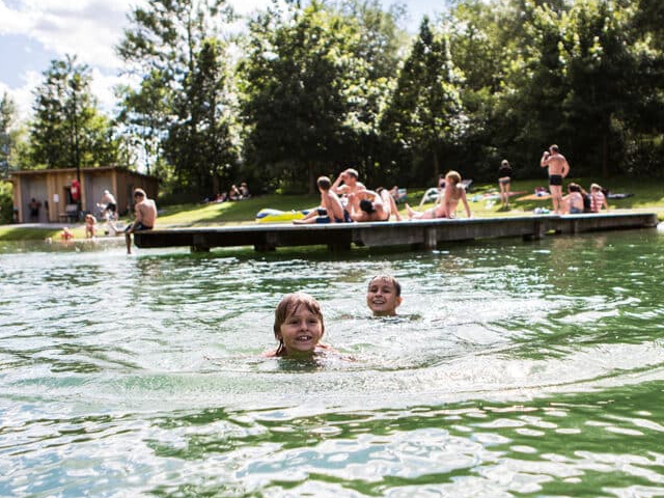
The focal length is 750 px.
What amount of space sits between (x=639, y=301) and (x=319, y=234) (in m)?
9.66

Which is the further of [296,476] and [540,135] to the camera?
[540,135]

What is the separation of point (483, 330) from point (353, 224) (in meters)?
10.2

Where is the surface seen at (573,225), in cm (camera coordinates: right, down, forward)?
(711, -69, 2196)

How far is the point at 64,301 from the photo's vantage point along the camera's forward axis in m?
11.3

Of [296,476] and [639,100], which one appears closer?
[296,476]

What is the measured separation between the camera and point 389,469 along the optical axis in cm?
393

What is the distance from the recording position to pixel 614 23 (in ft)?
115

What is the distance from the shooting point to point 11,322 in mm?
9448

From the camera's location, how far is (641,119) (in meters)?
36.0

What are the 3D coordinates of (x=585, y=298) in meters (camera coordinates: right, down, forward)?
(3.22, 0.62, 9.48)

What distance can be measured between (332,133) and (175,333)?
34850 mm

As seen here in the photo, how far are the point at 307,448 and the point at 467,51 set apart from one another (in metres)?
54.3

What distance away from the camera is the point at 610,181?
3644 centimetres

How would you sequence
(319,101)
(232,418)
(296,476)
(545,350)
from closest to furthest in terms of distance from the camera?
(296,476)
(232,418)
(545,350)
(319,101)

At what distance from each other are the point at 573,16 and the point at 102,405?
34905 millimetres

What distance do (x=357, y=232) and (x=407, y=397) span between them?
12.4 m

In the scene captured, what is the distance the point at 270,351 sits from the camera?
6.90 metres

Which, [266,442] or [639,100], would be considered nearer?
[266,442]

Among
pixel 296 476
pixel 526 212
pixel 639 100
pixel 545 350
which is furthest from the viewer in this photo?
pixel 639 100

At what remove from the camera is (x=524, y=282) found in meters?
11.3

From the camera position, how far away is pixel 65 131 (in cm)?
5702

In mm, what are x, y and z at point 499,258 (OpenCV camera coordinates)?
(3463, 200, 15475)
